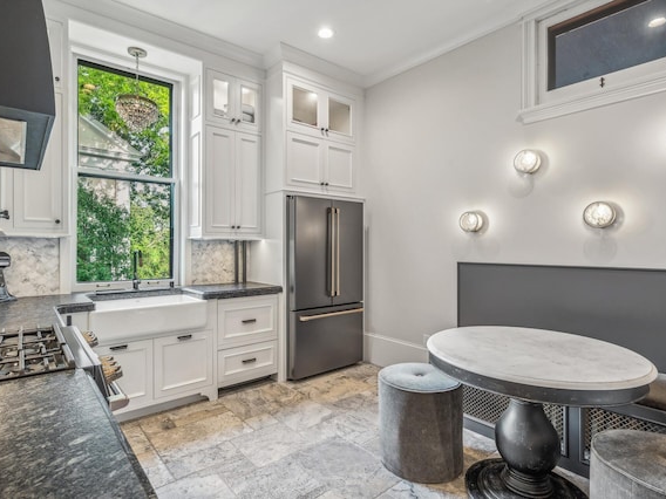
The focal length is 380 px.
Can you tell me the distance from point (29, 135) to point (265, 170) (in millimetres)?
2400

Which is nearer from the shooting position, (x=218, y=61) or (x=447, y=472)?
(x=447, y=472)

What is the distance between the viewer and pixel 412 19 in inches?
120

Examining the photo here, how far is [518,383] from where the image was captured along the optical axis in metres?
1.52

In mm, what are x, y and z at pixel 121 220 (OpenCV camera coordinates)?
(-1881, -255, 3363)

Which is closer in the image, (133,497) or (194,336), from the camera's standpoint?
(133,497)

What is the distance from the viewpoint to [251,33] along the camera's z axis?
326 cm

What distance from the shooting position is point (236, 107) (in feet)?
11.7

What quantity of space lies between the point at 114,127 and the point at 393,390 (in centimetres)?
315

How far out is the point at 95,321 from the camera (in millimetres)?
2501

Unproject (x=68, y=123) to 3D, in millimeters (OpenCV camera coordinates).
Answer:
(-1929, -919, 2755)

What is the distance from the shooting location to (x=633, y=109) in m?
2.42

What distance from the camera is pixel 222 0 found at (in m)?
2.80

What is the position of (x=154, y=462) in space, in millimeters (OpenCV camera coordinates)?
(-1041, 1238, 2207)

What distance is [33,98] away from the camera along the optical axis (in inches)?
46.7

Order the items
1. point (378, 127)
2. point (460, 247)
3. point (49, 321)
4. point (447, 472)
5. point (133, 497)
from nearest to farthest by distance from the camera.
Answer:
1. point (133, 497)
2. point (49, 321)
3. point (447, 472)
4. point (460, 247)
5. point (378, 127)

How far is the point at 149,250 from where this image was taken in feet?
11.5

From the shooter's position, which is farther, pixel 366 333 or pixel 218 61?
pixel 366 333

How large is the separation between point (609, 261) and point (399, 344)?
1919 mm

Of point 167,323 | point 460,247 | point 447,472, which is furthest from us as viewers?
point 460,247

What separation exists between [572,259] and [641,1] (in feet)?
5.52

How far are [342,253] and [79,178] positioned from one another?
7.84ft

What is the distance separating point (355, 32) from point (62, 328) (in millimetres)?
3030
